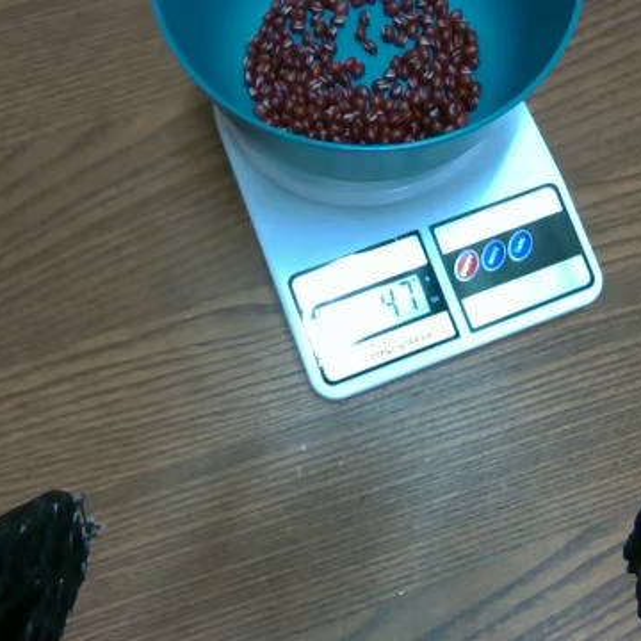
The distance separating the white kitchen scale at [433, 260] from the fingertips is 7.8 in.
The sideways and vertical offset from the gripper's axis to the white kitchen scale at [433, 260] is 1.3 in to the right and 1.0 in down.
